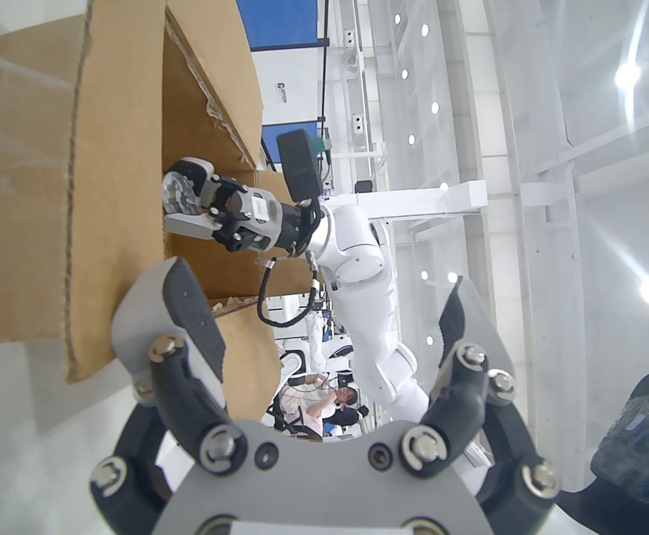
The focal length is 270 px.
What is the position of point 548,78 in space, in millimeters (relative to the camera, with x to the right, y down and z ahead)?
(3325, -2814, 3704)

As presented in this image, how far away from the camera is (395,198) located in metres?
4.923

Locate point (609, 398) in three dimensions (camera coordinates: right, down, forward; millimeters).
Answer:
(3907, 1809, 3366)

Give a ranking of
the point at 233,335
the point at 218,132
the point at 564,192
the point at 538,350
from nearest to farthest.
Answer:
the point at 233,335
the point at 218,132
the point at 564,192
the point at 538,350

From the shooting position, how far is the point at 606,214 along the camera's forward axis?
10.808ft

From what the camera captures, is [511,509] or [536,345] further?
[536,345]

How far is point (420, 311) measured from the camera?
6333 mm

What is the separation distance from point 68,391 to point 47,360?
0.041 metres

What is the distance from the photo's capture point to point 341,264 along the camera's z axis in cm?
37.7

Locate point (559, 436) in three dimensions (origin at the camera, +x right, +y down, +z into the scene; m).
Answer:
(3.823, 2.775, 4.102)

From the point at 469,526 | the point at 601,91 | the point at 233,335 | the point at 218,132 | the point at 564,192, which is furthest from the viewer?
the point at 564,192

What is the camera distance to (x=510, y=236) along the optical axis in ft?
15.053

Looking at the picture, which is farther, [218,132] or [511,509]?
[218,132]

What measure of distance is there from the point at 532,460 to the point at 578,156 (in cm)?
517.0

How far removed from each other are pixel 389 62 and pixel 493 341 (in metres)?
7.969

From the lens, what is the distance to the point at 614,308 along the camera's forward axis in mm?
3280

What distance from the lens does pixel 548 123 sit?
3842mm

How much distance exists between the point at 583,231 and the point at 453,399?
16.806 ft

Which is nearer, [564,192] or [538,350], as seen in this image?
[564,192]

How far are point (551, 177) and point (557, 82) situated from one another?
4.443 feet

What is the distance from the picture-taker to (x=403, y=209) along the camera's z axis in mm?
4957

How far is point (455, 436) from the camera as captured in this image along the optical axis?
0.198 ft
